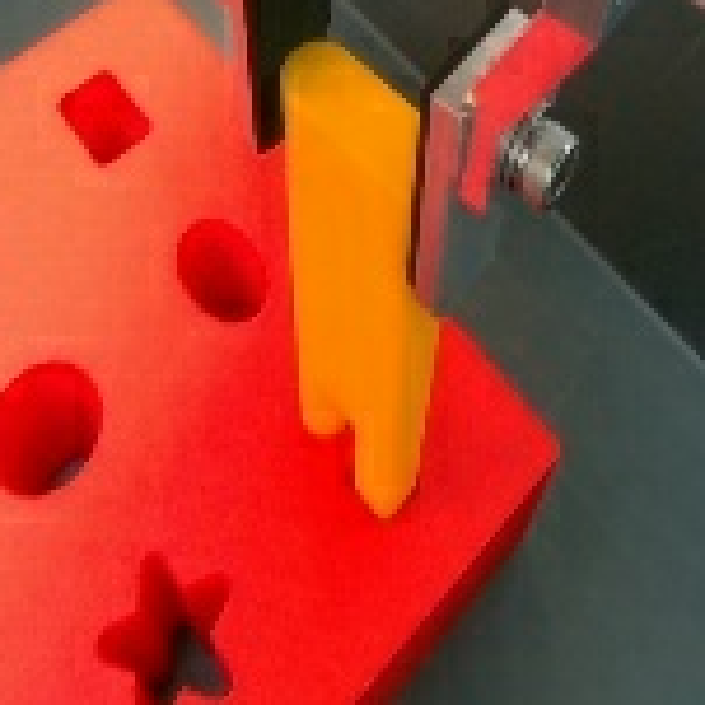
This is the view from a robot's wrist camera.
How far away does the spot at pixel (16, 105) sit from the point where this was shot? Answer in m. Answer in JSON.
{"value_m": 0.274}

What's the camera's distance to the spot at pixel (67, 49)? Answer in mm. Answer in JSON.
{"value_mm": 288}

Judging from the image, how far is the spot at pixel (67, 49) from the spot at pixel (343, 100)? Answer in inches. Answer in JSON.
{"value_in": 7.8}

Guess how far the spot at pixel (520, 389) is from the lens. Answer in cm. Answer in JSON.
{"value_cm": 28.7}

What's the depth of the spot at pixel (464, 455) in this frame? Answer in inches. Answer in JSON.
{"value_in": 8.8}

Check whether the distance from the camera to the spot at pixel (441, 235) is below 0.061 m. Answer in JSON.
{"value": false}

